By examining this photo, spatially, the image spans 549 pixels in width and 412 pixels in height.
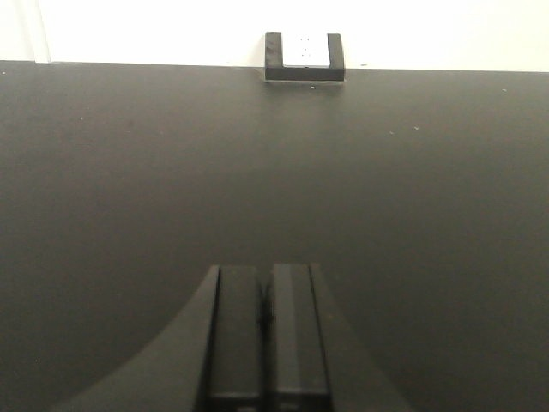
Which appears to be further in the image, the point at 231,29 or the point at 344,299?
the point at 231,29

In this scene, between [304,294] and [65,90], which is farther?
[65,90]

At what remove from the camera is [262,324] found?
0.303ft

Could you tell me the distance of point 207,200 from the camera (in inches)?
16.96

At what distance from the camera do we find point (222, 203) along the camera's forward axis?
1.401ft

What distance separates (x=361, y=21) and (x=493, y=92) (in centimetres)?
27.1

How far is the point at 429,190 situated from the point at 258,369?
0.421 meters

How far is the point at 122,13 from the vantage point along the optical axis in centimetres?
79.5

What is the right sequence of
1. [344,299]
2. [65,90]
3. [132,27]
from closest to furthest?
[344,299]
[65,90]
[132,27]

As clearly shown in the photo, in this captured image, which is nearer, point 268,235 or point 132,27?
point 268,235

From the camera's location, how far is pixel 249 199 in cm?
43.5

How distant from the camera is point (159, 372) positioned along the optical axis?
73 millimetres

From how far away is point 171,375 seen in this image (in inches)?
2.84

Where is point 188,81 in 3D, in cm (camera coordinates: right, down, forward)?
(-13.5, -19.2, 76.1)

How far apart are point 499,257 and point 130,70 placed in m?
0.680

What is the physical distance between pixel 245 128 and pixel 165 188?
0.601 feet

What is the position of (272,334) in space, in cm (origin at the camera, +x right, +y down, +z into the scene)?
(0.2, 3.0, 8.8)

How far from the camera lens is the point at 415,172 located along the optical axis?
1.621ft

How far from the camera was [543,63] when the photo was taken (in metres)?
0.864

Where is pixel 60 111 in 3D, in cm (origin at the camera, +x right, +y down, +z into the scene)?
(-29.5, -11.2, 62.1)

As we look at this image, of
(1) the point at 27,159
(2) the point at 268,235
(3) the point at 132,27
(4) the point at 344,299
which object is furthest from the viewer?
(3) the point at 132,27

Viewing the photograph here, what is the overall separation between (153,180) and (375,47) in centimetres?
57.4

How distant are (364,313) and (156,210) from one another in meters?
0.216
